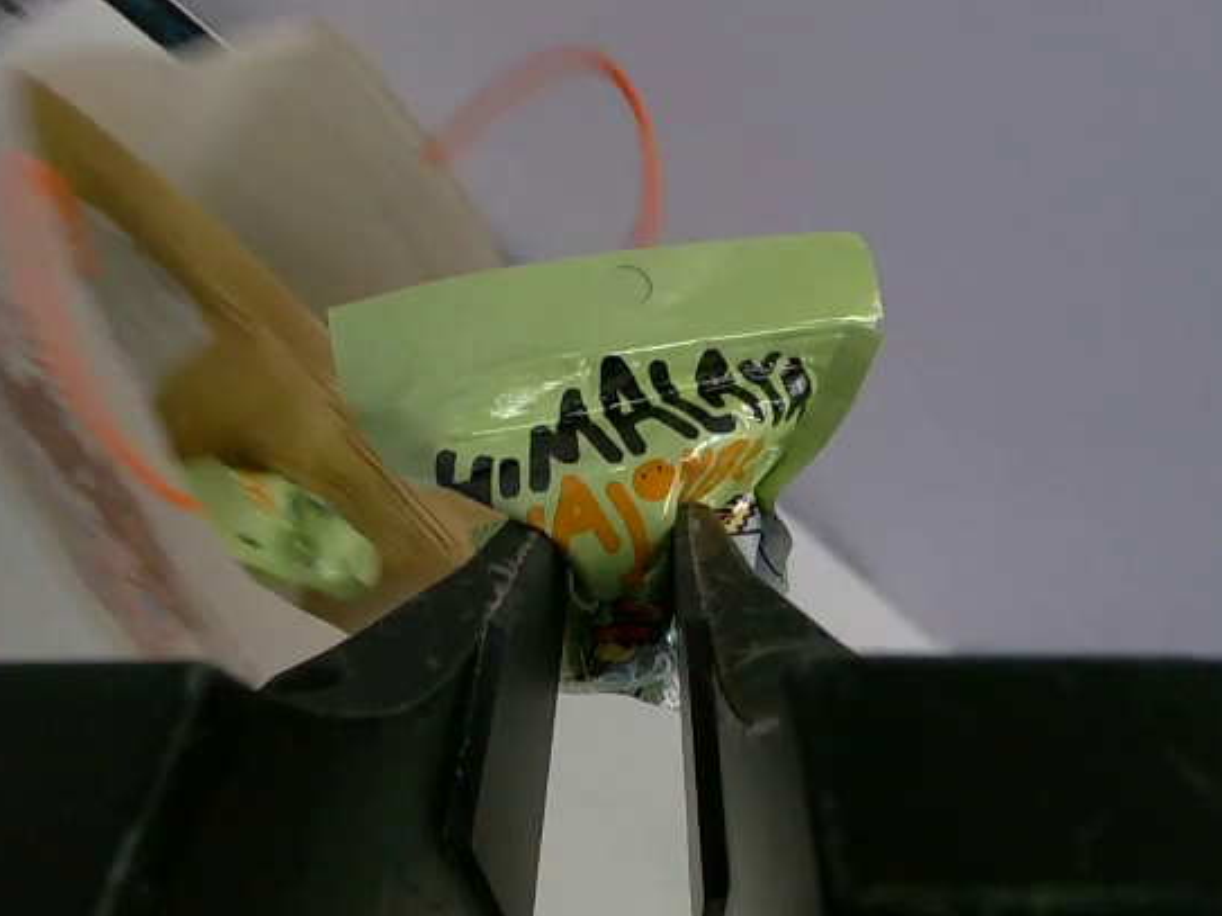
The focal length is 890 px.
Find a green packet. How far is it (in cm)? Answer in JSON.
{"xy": [588, 394], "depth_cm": 13.0}
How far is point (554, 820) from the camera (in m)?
0.593
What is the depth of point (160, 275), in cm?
30.2
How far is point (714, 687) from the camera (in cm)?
7.8
